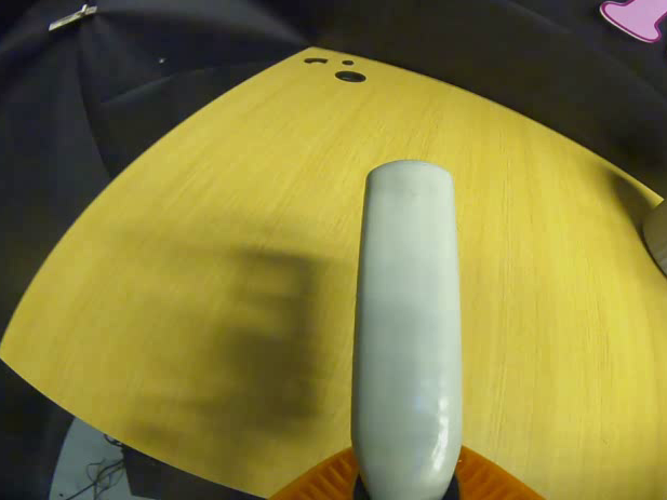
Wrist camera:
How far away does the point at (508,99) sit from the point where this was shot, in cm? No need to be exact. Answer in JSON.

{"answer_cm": 59}

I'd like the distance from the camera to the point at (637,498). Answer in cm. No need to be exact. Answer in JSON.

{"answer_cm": 15}

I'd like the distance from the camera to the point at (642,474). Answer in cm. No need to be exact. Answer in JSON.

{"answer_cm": 17}

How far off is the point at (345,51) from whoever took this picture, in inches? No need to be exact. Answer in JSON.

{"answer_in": 25}

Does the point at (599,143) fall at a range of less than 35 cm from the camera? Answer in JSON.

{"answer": false}

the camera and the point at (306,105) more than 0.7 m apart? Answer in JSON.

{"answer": false}

